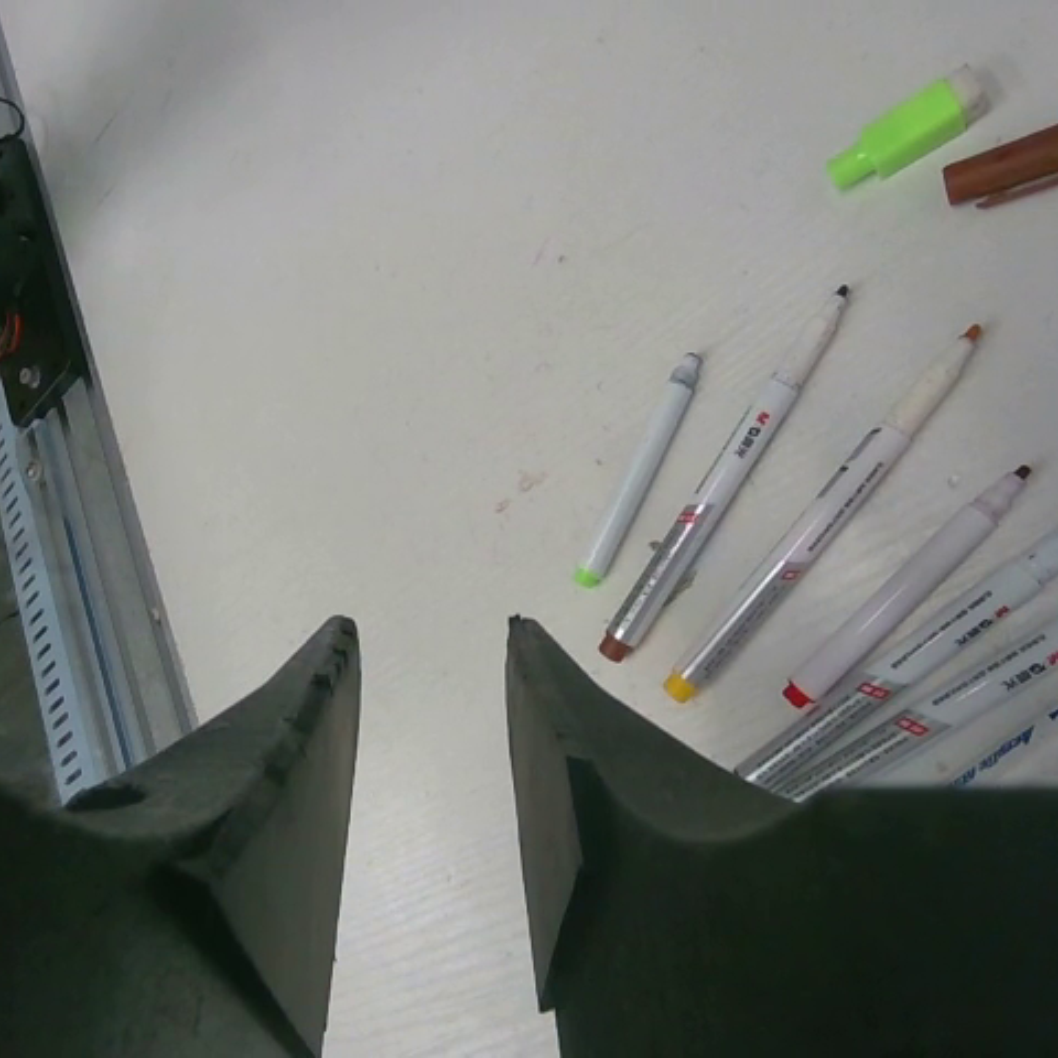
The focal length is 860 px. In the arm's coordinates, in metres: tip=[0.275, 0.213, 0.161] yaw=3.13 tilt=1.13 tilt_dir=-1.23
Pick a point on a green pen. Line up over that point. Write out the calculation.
Green pen: at (911, 131)
Going straight down, the gripper lands at: (699, 642)
Gap right in the picture ~ 0.067 m
Gap up in the picture ~ 0.140 m
Picture right, in the arm's axes = (cos(yaw), sin(yaw)) = (cos(3.13), sin(3.13)) = (-1.000, 0.012)
Picture up, in the arm's axes = (-sin(yaw), cos(yaw)) = (-0.012, -1.000)
Move = gap right * picture right + gap up * picture up = 0.067 * (-1.000, 0.012) + 0.140 * (-0.012, -1.000) = (-0.069, -0.139) m
Goal = tip + move = (0.275, 0.213) + (-0.069, -0.139) = (0.206, 0.074) m
Distance to move = sqrt((-0.069)**2 + (-0.139)**2) = 0.155 m
Lined up to begin with (within 0.02 m)? 0.155 >= 0.02, so no
